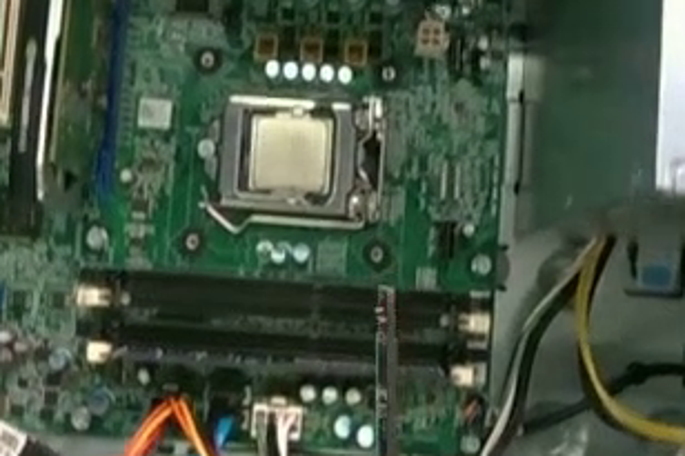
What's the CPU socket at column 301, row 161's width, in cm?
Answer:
My estimate is 6.5 centimetres.
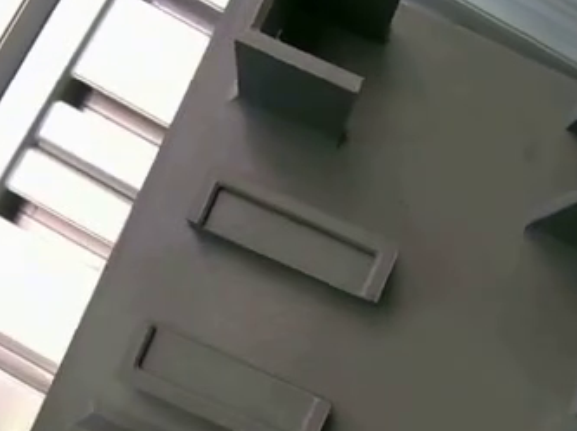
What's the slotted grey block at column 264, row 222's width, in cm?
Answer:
My estimate is 1.8 centimetres.
